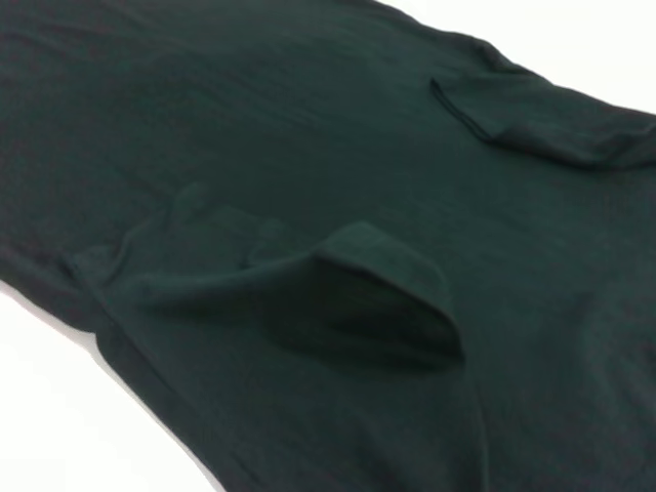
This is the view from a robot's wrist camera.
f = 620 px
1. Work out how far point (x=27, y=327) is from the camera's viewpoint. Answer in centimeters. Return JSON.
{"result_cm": 27}
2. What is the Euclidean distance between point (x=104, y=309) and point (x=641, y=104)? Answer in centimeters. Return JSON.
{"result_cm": 48}
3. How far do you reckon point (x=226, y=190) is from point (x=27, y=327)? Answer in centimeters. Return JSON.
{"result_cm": 14}
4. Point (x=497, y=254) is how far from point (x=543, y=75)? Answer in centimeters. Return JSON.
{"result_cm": 27}
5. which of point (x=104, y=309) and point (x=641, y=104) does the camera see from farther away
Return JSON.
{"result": "point (x=641, y=104)"}
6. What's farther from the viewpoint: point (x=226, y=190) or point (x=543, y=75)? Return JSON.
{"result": "point (x=543, y=75)"}
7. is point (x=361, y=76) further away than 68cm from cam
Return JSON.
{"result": false}
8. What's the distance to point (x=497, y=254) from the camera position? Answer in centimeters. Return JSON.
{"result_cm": 36}
